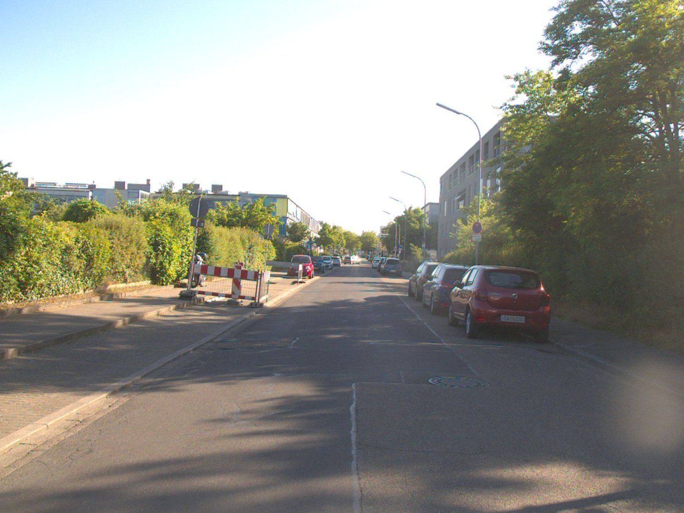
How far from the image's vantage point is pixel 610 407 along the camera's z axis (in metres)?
8.14

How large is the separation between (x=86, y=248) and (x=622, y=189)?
41.9 feet

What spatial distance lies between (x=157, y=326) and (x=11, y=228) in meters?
3.51

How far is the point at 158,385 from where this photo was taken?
8843 millimetres

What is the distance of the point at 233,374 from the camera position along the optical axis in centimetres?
968

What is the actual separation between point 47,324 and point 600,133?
496 inches

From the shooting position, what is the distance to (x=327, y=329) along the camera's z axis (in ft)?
51.3

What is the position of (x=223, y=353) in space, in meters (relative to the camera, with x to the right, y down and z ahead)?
(-2.01, 1.56, 12.12)

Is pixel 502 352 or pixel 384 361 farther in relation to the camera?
pixel 502 352

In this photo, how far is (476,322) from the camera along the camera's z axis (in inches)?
587

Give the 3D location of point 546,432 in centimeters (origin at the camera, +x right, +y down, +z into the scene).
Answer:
(190, 156, 662)

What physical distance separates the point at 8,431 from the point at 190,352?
588cm

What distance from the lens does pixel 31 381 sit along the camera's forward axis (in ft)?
28.1

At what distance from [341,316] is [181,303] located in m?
4.41

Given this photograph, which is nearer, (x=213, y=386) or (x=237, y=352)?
(x=213, y=386)

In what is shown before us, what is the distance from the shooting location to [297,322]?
17398 mm

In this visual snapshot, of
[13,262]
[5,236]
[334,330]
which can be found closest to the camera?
[5,236]

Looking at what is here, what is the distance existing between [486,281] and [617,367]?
4.00 m

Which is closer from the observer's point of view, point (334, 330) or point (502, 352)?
point (502, 352)

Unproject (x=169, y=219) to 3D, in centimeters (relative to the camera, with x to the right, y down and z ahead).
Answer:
(-651, -132, 2693)

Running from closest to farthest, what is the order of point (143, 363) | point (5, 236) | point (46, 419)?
point (46, 419)
point (143, 363)
point (5, 236)

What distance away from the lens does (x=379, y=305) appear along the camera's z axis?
23.6 meters

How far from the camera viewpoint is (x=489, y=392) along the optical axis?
335 inches
